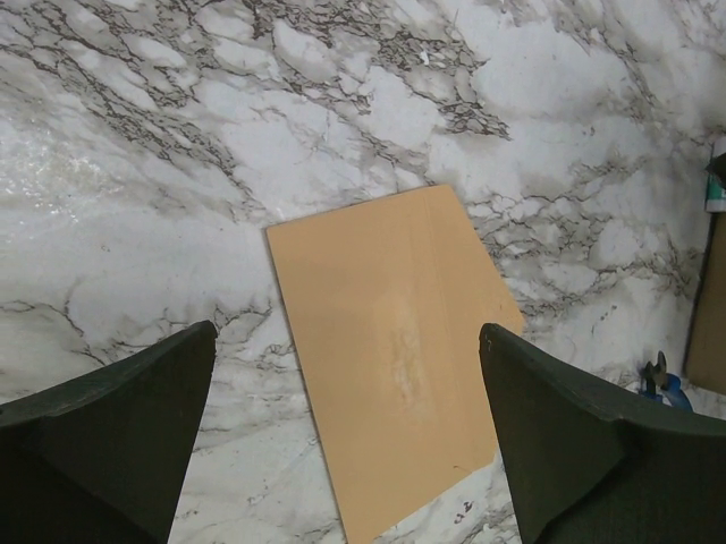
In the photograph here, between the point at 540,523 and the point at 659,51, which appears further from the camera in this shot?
the point at 659,51

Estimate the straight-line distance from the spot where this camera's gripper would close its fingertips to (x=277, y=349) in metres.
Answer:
0.115

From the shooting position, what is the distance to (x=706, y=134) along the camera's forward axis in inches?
19.22

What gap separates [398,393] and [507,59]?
0.252 meters

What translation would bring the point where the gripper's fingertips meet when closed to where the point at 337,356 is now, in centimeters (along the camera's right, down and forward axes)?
(-1.1, 2.9, 12.2)

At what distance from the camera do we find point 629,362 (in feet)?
1.480

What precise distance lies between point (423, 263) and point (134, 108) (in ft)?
0.610

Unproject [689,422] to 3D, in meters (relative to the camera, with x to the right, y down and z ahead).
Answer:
(0.050, 0.023, 0.069)

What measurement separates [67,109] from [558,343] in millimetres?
380

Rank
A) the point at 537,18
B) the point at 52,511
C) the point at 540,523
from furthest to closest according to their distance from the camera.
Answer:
the point at 537,18 > the point at 540,523 > the point at 52,511

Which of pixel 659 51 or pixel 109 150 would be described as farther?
pixel 659 51

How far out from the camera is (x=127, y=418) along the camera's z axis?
9.5 centimetres

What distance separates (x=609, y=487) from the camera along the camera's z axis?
2.79 inches

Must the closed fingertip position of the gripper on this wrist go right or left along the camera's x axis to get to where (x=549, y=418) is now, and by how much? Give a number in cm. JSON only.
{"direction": "right", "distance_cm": 4.6}

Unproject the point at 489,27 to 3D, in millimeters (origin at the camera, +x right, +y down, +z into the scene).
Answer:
(86, -176, 310)

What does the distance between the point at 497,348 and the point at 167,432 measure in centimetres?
9.3

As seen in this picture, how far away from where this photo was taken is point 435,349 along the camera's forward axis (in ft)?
1.013

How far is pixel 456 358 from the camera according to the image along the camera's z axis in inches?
12.59

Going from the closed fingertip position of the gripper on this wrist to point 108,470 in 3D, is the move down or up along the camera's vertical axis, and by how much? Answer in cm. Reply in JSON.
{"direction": "down", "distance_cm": 2.0}

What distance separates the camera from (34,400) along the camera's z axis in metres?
0.084

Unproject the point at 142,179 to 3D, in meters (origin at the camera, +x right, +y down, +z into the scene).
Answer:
(-0.106, -0.046, 0.209)

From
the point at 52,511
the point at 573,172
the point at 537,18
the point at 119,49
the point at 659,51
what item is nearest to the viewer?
the point at 52,511

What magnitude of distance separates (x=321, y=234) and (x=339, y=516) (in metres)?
0.183

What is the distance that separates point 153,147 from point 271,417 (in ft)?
0.513

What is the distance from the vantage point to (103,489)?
8.7 centimetres

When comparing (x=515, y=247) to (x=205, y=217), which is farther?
(x=515, y=247)

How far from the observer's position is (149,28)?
20.3 cm
